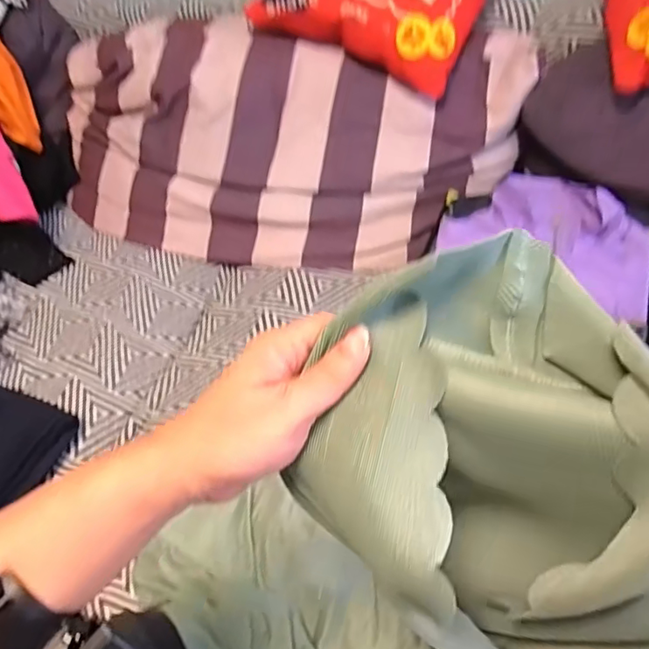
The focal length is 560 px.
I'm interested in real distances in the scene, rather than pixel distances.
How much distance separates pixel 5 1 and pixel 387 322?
110.2cm

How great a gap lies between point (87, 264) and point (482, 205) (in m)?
0.697

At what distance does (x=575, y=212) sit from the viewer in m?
0.794

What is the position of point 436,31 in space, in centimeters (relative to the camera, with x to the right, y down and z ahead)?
(16.8, -43.8, 83.5)

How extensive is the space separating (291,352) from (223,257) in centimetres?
72.8

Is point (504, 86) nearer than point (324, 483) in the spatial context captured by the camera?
No

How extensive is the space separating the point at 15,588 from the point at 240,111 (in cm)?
83.3

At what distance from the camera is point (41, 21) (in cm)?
108.5

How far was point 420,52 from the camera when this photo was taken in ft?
2.746

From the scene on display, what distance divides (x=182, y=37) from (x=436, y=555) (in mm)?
960

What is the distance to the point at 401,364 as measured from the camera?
0.292 meters

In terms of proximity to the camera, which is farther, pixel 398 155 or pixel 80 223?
pixel 80 223

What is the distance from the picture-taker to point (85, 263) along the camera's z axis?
1023mm

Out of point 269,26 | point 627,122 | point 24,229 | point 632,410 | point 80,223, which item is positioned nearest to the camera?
point 632,410

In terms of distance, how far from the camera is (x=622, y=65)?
77.8 cm

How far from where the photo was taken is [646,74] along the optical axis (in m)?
0.753

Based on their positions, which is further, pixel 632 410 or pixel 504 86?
pixel 504 86

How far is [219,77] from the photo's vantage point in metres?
0.928

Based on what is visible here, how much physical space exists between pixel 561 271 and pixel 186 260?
79.5 centimetres

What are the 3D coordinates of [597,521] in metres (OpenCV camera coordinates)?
(0.146, 0.105, 0.298)

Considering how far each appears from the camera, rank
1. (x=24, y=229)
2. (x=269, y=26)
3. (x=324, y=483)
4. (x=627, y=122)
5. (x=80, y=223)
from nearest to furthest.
(x=324, y=483) < (x=627, y=122) < (x=269, y=26) < (x=24, y=229) < (x=80, y=223)

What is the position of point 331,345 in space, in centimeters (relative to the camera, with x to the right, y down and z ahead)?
(0.4, 1.2, 30.3)

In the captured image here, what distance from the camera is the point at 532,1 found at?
0.928 m
